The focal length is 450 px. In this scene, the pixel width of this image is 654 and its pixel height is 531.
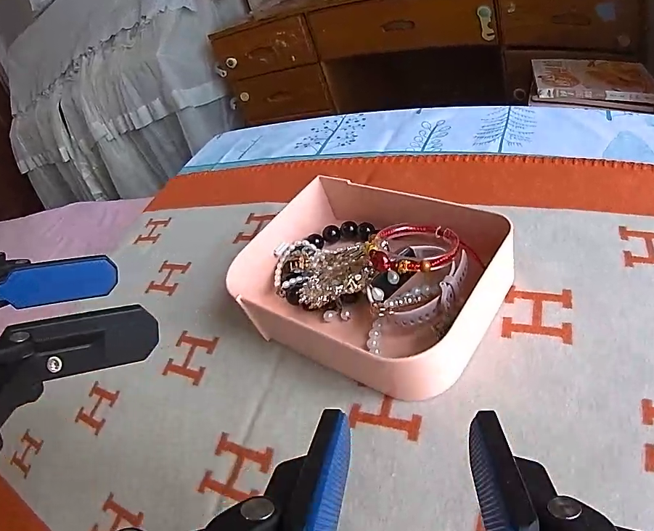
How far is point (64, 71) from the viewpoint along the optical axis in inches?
60.57

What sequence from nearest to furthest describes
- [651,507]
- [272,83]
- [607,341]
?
[651,507]
[607,341]
[272,83]

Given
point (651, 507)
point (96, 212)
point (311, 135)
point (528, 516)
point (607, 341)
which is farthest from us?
point (96, 212)

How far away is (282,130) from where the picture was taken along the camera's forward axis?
60.3cm

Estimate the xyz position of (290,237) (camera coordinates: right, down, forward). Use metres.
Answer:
(-0.030, -0.023, 0.365)

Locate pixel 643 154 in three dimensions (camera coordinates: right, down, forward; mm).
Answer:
(293, -118, 340)

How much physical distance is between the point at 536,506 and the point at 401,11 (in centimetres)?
112.4

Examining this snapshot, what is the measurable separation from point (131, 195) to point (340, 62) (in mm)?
1020

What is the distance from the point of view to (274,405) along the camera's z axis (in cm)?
28.4

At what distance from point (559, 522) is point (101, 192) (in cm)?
209.2

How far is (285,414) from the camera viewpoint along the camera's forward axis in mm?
276

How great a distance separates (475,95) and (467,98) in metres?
0.024

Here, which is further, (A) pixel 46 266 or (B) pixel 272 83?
(B) pixel 272 83

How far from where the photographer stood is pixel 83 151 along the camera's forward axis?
1.701 m

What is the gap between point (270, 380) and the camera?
300mm

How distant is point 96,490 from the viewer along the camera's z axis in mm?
284

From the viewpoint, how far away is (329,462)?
0.090m

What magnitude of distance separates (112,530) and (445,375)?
260 mm

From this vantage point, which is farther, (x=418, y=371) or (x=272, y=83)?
(x=272, y=83)

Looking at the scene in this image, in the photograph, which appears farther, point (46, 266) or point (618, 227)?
point (618, 227)

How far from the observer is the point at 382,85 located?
1.311m

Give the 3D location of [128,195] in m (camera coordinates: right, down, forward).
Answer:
(-0.827, -0.301, 1.705)

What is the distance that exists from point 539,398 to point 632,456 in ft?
0.211
